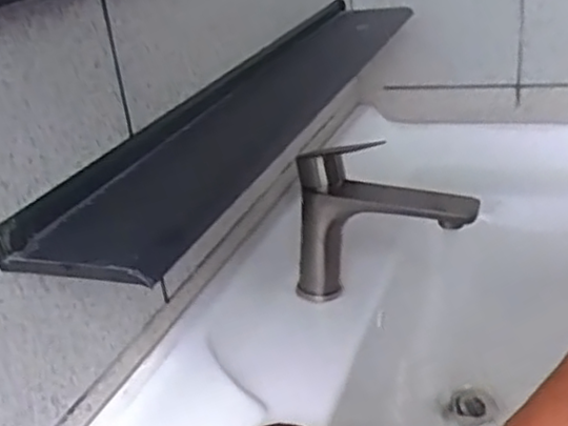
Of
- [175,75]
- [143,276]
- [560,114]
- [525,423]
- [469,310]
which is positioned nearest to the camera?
[143,276]

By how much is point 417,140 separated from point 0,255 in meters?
0.741

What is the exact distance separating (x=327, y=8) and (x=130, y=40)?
0.451 m

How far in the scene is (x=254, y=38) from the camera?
2.371ft

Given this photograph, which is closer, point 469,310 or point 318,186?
point 318,186

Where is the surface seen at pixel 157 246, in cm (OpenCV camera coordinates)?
(-7.2, 1.9, 41.5)

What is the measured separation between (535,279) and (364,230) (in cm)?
20.3

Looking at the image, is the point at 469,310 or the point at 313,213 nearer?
the point at 313,213

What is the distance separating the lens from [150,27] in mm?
550

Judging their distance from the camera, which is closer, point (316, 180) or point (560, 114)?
point (316, 180)

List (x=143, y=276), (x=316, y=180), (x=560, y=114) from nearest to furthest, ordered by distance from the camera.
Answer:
(x=143, y=276) → (x=316, y=180) → (x=560, y=114)

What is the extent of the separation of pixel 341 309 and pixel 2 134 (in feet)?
1.402

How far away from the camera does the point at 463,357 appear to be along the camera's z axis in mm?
835

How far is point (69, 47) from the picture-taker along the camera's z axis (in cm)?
46.2

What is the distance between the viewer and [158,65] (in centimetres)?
56.9

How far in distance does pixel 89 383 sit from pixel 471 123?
2.372ft

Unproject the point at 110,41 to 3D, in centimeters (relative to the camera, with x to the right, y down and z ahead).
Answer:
(-11.9, -11.7, 50.0)

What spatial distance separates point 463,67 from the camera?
101.5cm

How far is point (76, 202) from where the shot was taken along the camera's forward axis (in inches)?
18.02

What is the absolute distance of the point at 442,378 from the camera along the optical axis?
0.830 m

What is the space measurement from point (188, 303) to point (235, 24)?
0.856 ft

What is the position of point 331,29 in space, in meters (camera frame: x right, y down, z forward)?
(0.056, -0.215, 0.870)

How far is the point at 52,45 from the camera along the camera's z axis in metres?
0.444
